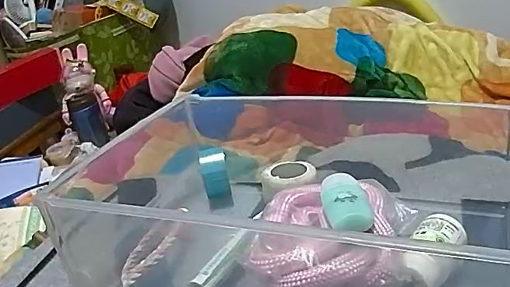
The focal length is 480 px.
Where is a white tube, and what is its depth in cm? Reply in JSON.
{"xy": [211, 272], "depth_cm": 22.0}
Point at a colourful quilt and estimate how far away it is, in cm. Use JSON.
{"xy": [479, 56], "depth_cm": 79.0}
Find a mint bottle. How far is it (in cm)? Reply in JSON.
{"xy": [348, 202], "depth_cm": 24.6}
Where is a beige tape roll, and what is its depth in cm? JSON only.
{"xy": [285, 175], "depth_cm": 33.4}
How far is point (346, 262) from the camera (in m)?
0.188
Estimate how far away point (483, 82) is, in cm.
77.5
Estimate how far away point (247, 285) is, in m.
0.216
